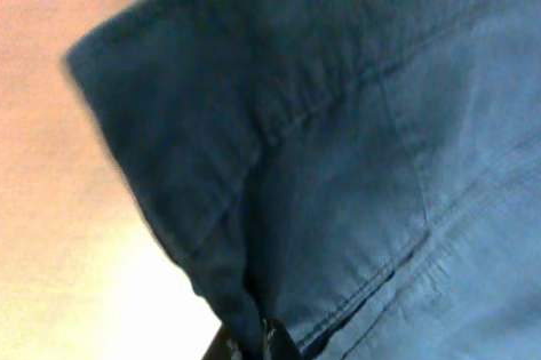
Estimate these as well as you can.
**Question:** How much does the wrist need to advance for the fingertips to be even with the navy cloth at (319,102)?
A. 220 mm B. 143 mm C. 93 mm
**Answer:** C

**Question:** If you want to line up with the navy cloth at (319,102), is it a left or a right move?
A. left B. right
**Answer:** B

